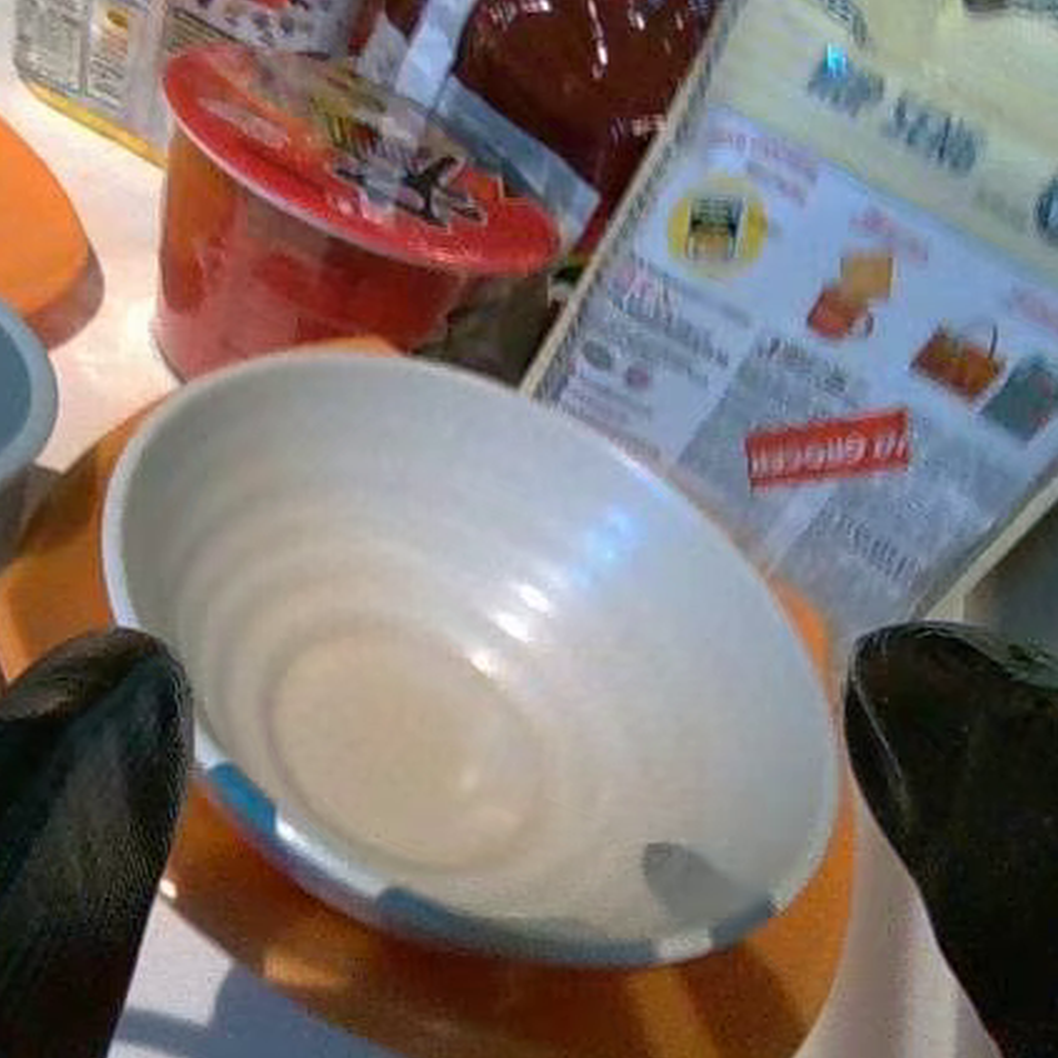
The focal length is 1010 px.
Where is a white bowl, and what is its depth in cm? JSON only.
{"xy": [511, 704], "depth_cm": 23.6}
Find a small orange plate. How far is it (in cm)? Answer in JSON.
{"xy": [689, 1036], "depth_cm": 16.4}
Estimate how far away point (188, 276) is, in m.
0.297
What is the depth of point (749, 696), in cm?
22.2
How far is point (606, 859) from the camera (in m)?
0.200
